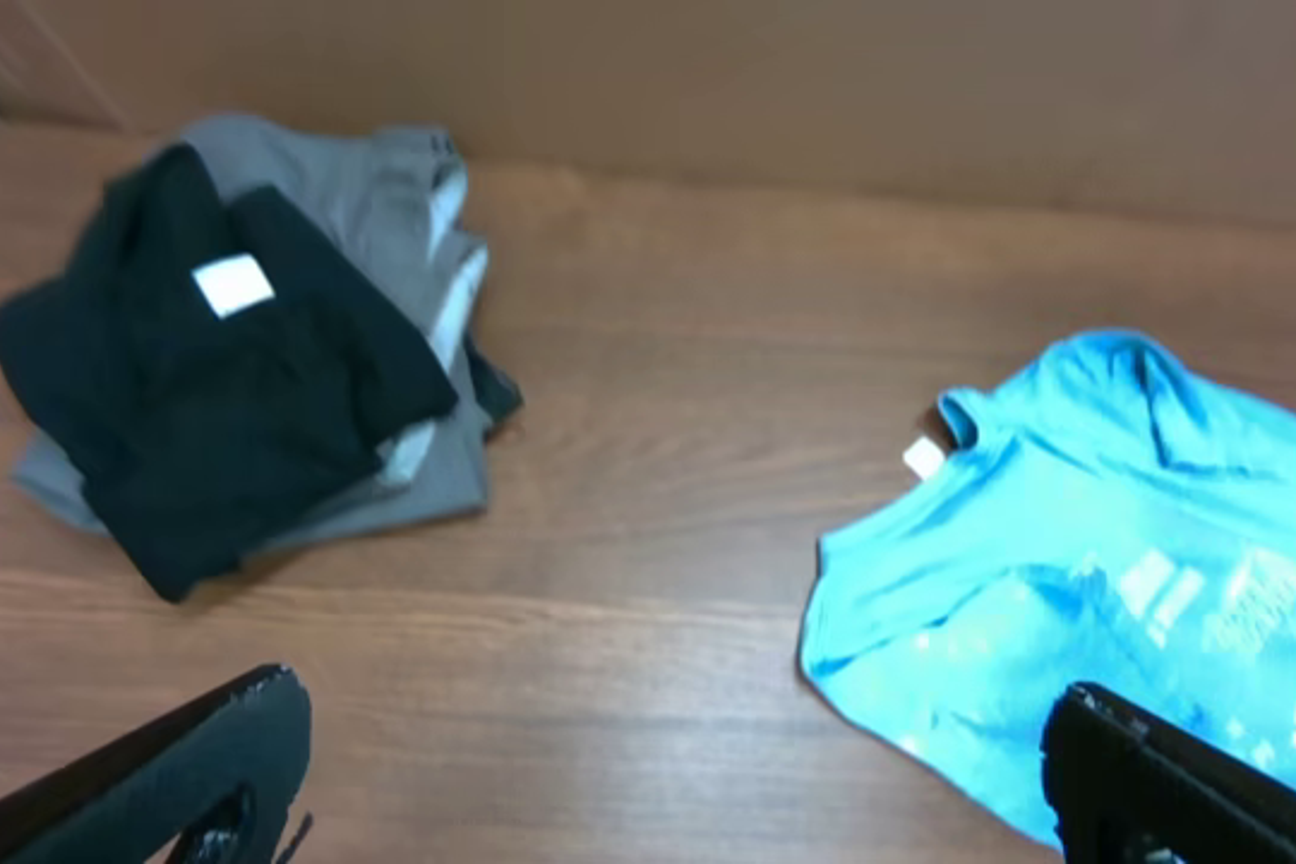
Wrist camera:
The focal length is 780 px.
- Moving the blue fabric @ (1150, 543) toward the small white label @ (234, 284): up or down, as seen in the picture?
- up
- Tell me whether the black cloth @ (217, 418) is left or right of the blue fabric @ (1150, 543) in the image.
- left
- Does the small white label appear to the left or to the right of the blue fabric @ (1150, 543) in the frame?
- left
